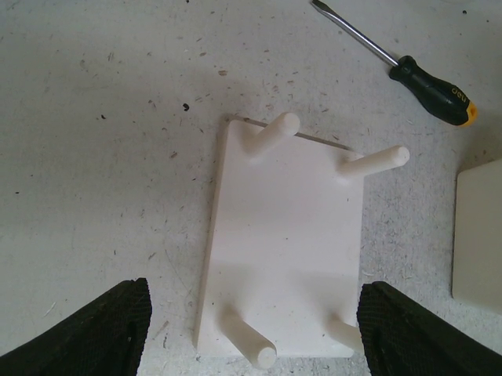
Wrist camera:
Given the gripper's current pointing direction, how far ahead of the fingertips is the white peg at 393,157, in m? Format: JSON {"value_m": 0.112}
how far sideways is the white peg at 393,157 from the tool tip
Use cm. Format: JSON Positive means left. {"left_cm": -8.5}
